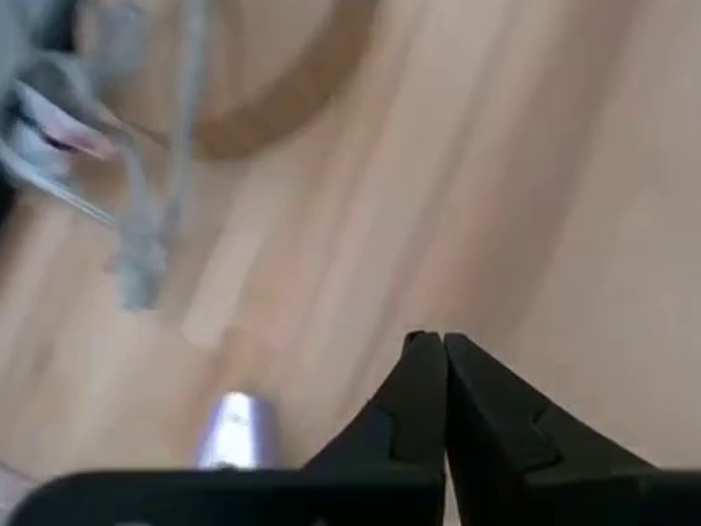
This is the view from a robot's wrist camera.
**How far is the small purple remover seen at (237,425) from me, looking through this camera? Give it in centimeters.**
22.0 centimeters

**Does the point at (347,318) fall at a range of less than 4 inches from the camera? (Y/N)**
N

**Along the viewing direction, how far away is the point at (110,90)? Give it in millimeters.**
248 millimeters

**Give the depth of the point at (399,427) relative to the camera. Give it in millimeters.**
68 millimeters

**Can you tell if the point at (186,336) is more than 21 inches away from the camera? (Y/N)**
N

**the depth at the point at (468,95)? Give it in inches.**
9.2 inches

